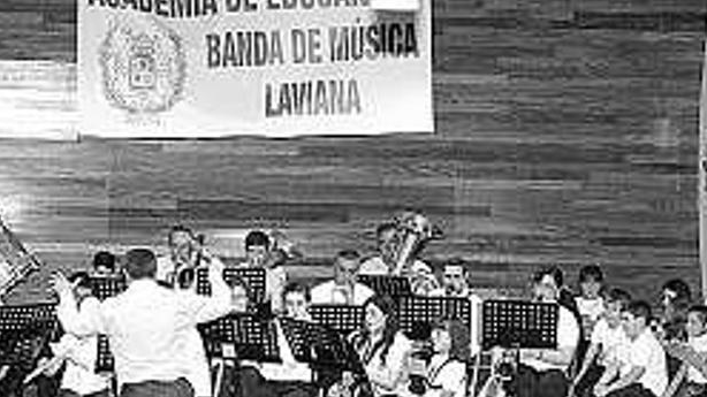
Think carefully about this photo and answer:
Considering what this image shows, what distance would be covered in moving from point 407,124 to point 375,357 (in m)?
3.46

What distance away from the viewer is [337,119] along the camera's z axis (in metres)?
14.2

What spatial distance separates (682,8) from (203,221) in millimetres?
3992

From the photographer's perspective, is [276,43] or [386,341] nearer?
[386,341]

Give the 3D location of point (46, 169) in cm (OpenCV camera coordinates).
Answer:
(-228, -21, 1456)

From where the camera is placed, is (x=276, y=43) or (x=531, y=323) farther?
(x=276, y=43)

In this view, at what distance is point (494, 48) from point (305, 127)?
172 centimetres

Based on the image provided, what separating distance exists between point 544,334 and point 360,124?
3.55 metres

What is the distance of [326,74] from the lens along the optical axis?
14.1 meters

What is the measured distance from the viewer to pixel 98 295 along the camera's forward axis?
37.1 ft

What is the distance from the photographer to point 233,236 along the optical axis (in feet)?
48.4

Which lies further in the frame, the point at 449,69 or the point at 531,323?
the point at 449,69

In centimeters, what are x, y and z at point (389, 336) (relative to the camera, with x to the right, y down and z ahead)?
(20, 76, 1089)

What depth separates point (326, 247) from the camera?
14855 millimetres

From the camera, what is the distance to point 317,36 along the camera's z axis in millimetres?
14123

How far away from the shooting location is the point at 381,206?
48.8 feet

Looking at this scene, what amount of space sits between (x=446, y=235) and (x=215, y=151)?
1.86 m

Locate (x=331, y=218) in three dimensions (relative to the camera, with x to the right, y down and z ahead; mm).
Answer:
(-170, 148, 14863)

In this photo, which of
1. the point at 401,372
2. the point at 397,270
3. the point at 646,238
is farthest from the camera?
the point at 646,238

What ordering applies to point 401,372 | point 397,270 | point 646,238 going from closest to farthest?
point 401,372
point 397,270
point 646,238

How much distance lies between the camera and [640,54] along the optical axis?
1507 centimetres

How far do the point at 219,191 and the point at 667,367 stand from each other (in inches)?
157

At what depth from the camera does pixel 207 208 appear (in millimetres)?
14756
